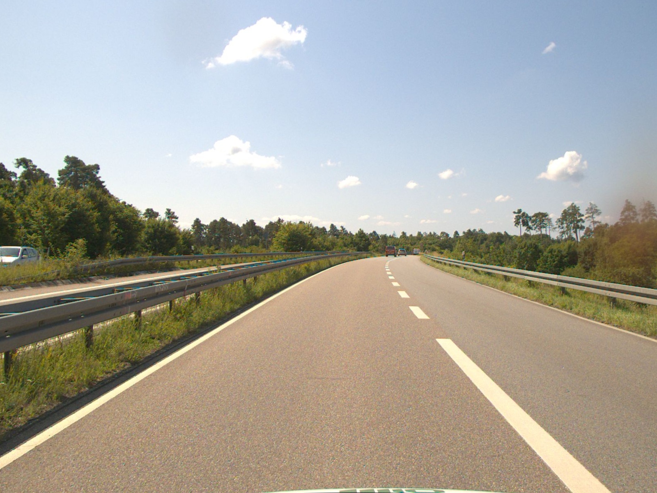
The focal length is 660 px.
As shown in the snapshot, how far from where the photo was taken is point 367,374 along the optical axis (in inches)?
312

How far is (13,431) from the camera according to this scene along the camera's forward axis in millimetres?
5327

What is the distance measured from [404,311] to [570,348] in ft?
19.3

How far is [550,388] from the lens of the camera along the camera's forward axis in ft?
23.9

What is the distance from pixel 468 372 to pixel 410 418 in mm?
2337

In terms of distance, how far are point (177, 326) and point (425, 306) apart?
7.60 metres

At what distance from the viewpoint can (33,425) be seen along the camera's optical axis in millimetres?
5717

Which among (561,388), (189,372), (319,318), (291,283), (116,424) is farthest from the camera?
(291,283)

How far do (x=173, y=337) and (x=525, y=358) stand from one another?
535 cm

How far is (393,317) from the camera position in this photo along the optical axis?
47.8 ft

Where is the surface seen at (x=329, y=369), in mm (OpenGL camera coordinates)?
(10, -1465, -8286)

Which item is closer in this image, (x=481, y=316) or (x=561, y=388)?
(x=561, y=388)

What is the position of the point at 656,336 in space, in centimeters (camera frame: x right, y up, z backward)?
(593, -155, -1174)

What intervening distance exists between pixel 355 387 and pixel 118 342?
373 centimetres

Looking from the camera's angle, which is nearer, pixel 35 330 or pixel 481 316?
pixel 35 330

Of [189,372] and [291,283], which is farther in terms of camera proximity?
[291,283]

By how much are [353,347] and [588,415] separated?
458cm

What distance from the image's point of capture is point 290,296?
19596 mm

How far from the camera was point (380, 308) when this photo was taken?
16417mm

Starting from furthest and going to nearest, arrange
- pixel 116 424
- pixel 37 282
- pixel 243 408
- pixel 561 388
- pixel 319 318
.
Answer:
pixel 37 282
pixel 319 318
pixel 561 388
pixel 243 408
pixel 116 424

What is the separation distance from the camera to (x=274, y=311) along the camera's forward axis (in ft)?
50.3

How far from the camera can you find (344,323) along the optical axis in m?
13.2

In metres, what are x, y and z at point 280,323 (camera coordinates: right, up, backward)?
(-0.93, -1.44, -12.96)
